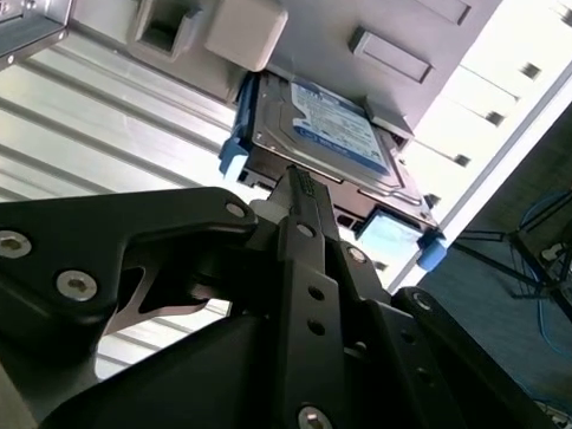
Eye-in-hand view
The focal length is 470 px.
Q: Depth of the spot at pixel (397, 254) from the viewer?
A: about 23.5 centimeters
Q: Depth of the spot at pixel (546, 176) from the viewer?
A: about 130.6 centimeters
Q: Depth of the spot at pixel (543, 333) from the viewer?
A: about 162.4 centimeters
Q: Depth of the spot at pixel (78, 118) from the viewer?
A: about 35.8 centimeters
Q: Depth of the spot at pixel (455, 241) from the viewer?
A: about 121.2 centimeters
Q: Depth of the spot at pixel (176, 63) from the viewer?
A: about 33.5 centimeters
